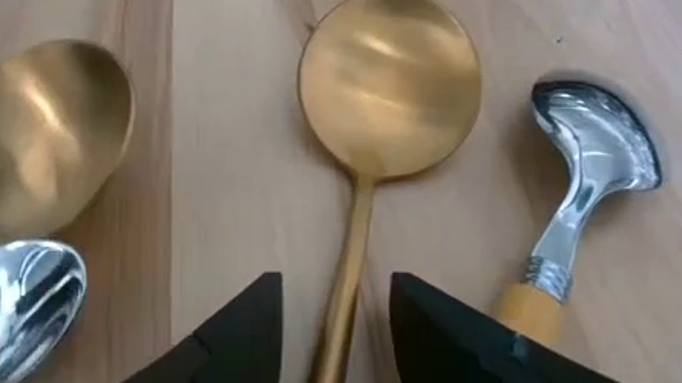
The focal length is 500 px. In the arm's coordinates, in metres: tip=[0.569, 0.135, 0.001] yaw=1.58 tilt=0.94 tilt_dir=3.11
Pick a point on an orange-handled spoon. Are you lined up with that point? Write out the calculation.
Orange-handled spoon: at (590, 158)
Where the gripper would land if lowered straight down: (334, 288)
Offset right in the picture ≈ 0.065 m
Offset up in the picture ≈ 0.033 m
Picture right, in the arm's axes = (cos(yaw), sin(yaw)) = (cos(1.58), sin(1.58)) = (-0.009, 1.000)
Picture up, in the arm's axes = (-sin(yaw), cos(yaw)) = (-1.000, -0.009)
Move = offset right × picture right + offset up × picture up = 0.065 × (-0.009, 1.000) + 0.033 × (-1.000, -0.009) = (-0.034, 0.065) m
Goal = tip + move = (0.569, 0.135) + (-0.034, 0.065) = (0.535, 0.200) m
Length of the move = √((-0.034)² + 0.065²) = 0.073 m
Lined up (within 0.02 m)? 0.073 ≥ 0.02, so no
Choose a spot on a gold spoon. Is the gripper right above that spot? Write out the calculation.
Gold spoon: at (388, 65)
Where the gripper would land if lowered straight down: (334, 288)
Offset right in the picture ≈ 0.013 m
Offset up in the picture ≈ 0.051 m
Picture right, in the arm's axes = (cos(yaw), sin(yaw)) = (cos(1.58), sin(1.58)) = (-0.009, 1.000)
Picture up, in the arm's axes = (-sin(yaw), cos(yaw)) = (-1.000, -0.009)
Move = offset right × picture right + offset up × picture up = 0.013 × (-0.009, 1.000) + 0.051 × (-1.000, -0.009) = (-0.051, 0.013) m
Goal = tip + move = (0.569, 0.135) + (-0.051, 0.013) = (0.518, 0.148) m
Length of the move = √((-0.051)² + 0.013²) = 0.053 m
Lined up (within 0.02 m)? 0.053 ≥ 0.02, so no
